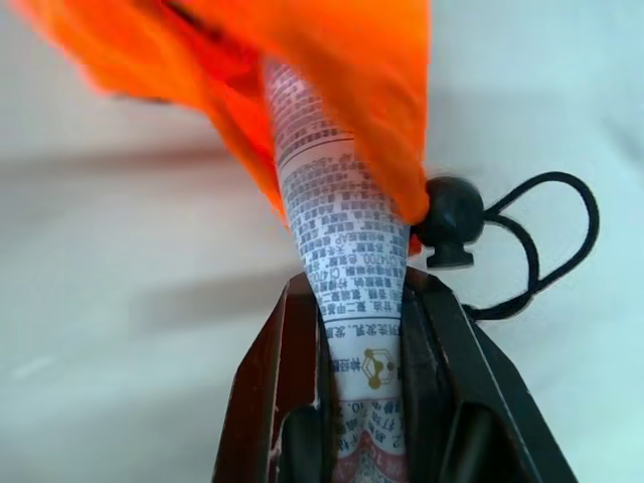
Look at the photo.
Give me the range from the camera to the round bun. not in view
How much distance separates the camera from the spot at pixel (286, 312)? 2.7 inches
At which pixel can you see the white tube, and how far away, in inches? (347, 253), 2.8 inches
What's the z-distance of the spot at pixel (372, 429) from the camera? 2.6 inches
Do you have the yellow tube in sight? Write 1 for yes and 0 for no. 0
